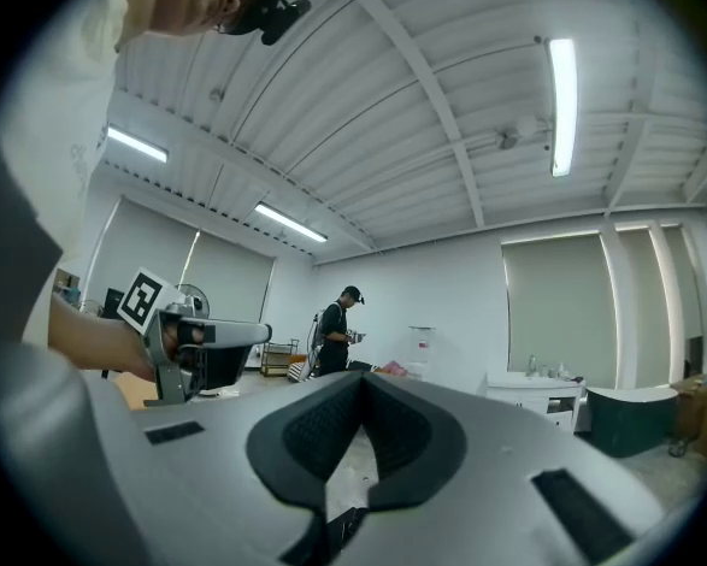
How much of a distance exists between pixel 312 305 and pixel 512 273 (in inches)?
163.54

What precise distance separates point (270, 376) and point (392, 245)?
354.0 cm

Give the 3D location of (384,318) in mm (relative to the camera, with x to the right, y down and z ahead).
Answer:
(539, 616, 3067)

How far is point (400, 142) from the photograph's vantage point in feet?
4.71

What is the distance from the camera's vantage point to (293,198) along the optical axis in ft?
7.22

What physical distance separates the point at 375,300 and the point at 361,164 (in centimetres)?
226.0

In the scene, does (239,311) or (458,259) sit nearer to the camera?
(458,259)

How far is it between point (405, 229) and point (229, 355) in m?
3.12

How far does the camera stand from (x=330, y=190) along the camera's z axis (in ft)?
7.44

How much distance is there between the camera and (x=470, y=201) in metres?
2.00

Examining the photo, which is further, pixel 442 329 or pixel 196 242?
pixel 196 242

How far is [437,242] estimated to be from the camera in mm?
2782

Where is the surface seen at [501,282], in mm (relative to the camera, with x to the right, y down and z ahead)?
(1971, -2, 1999)

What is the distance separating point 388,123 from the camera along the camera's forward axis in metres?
1.26

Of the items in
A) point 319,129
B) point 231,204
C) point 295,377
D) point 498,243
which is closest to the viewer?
point 319,129

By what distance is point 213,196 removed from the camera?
8.174 ft

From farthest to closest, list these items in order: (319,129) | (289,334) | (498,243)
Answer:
(289,334)
(498,243)
(319,129)

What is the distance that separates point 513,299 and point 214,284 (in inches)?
199.76

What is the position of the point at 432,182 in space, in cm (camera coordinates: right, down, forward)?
(92.5, -118.1, 184.8)

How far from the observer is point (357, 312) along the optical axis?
3.50 m

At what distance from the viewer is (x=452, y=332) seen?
2273 millimetres

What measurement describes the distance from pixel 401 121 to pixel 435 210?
1390 millimetres

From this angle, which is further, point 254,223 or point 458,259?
point 254,223
